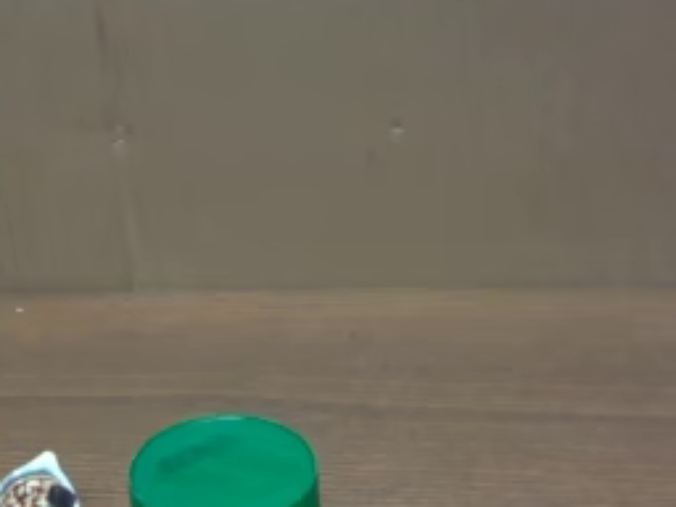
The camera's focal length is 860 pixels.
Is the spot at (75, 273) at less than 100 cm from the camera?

Yes

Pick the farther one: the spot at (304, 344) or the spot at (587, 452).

The spot at (304, 344)

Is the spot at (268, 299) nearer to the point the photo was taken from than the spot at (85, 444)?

No

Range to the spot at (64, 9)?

Approx. 56.9 cm

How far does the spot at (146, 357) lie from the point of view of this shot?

Approx. 54.1 cm

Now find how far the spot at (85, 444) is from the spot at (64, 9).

Approx. 30.1 cm

